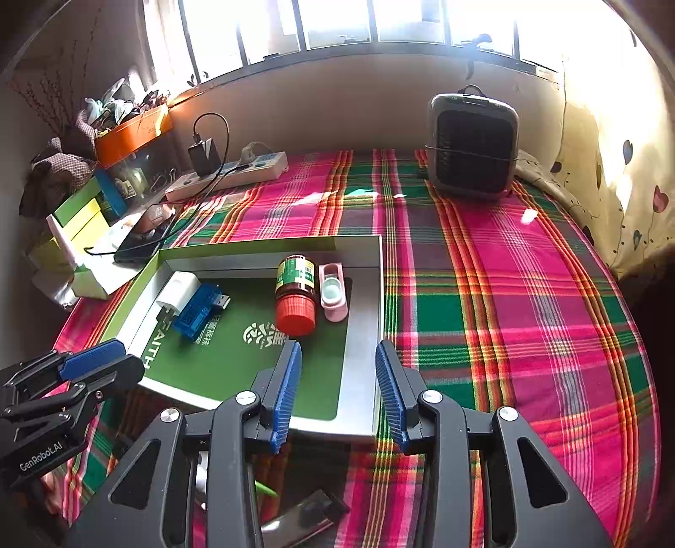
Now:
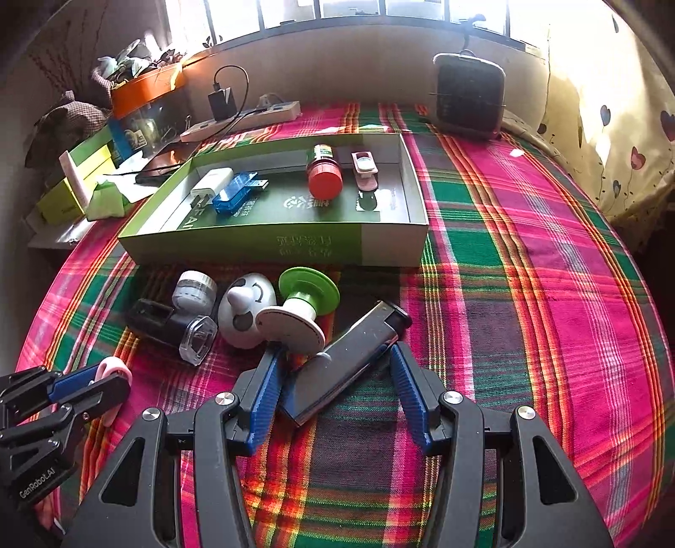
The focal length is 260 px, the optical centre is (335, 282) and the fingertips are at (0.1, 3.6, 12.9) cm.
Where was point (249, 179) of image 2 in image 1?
[212, 293]
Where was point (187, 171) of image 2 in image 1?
[155, 267]
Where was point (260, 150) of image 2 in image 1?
[226, 250]
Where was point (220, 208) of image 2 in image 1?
[182, 332]
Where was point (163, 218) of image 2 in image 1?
[135, 325]
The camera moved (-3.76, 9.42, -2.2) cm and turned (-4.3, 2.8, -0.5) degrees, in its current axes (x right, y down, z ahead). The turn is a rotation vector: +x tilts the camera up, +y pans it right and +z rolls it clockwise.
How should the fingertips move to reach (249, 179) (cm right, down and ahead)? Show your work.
Match in image 1: (212, 293)
Lens distortion: too large to triangulate
Depth ≈ 22.4 cm
Right of the camera ≈ -8.2 cm
Down from the camera ≈ -9.9 cm
Offset = (right, down, depth) − fingertips = (-8.2, -9.9, 22.4) − (0.1, 3.6, 12.9) = (-8.3, -13.5, 9.5) cm
Between the fingers? no
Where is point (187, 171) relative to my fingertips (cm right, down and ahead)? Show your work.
Match in image 1: (155, 267)
Lens distortion: too large to triangulate
Depth ≈ 24.7 cm
Right of the camera ≈ -17.3 cm
Down from the camera ≈ -13.0 cm
Offset = (right, down, depth) − fingertips = (-17.3, -13.0, 24.7) − (0.1, 3.6, 12.9) = (-17.4, -16.6, 11.8) cm
Between the fingers? no
